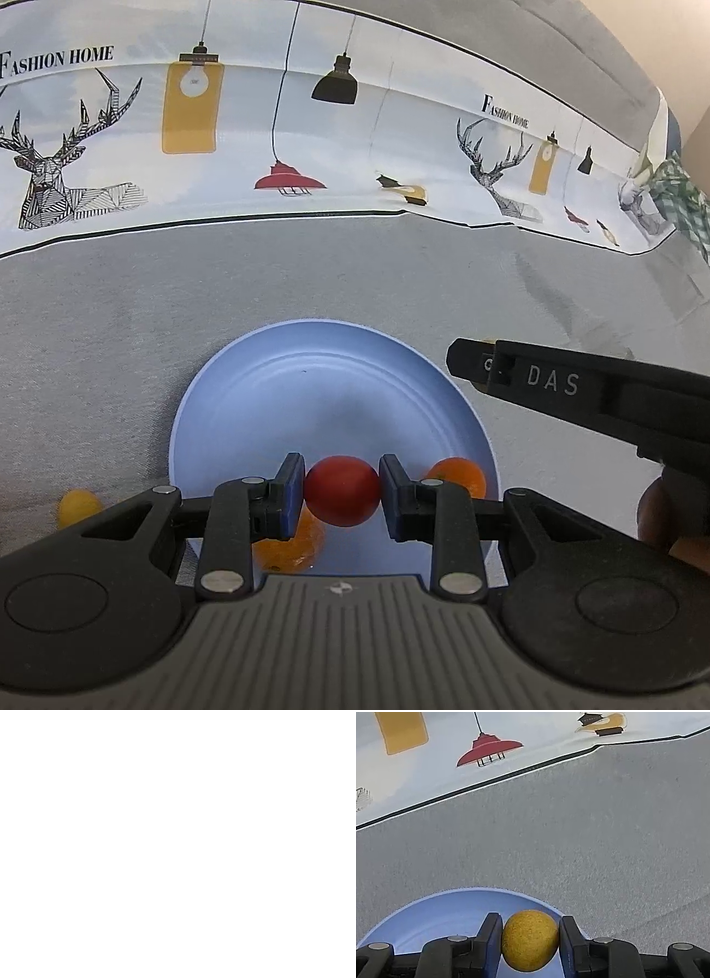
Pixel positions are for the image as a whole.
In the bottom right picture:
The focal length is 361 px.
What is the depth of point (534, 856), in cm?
30.8
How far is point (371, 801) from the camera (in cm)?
39.5
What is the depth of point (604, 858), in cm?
29.6
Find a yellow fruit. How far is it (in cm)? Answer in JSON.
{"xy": [530, 940], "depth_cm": 12.4}
